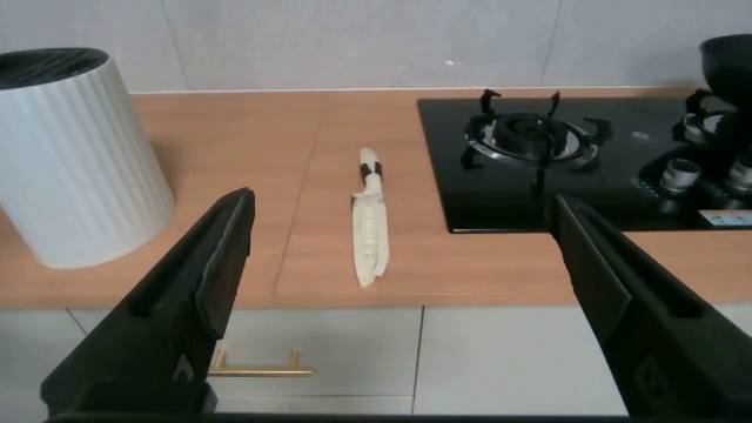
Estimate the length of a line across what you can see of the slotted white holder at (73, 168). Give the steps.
Actual size ≈ 23.7 cm
Edges: (23, 51), (112, 259)
Size in the image = √((112 − 23)² + (259 − 51)²) = 226 px
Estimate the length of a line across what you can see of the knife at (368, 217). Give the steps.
Actual size ≈ 4.5 cm
Edges: (351, 218), (386, 217)
Size in the image = √((386 − 351)² + (218 − 217)²) = 35 px
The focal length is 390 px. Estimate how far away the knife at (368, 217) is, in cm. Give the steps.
Depth = focal length × actual size / size in the image = 390 × 4.5 / 35 = 50.1 cm
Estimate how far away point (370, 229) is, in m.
0.475
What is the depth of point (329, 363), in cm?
53.7
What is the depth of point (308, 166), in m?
0.608
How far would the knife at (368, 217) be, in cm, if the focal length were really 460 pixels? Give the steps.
Depth = focal length × actual size / size in the image = 460 × 4.5 / 35 = 59.1 cm
